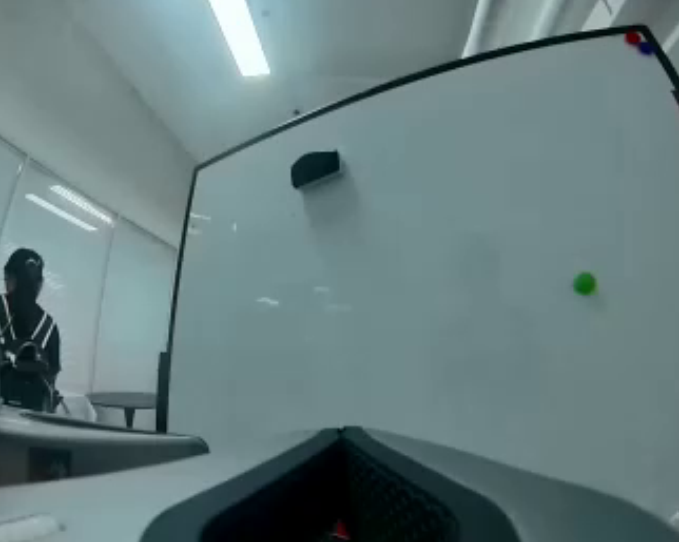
Operator: Please verify whether the lens is less than 100 cm from point column 572, row 45.
1. Yes
2. No
Robot: 1
Operator: Between point column 515, row 114 and point column 207, row 484, what's closest to the camera?
1. point column 515, row 114
2. point column 207, row 484
Robot: 2
Operator: I'd like the distance from the camera to point column 258, row 53.
1. 781.3 cm
2. 1682.6 cm
3. 168.5 cm
4. 362.8 cm
Robot: 3
Operator: Distance of point column 542, row 454 from the lens?
1. 20.7 cm
2. 61.5 cm
3. 35.7 cm
Robot: 3
Operator: Distance, point column 572, row 45 to point column 323, row 28?
1. 65.9 cm
2. 119.3 cm
3. 215.9 cm
4. 36.4 cm
Robot: 3
Operator: Are the camera and point column 323, row 28 separated by more than 500 cm?
1. Yes
2. No
Robot: 2
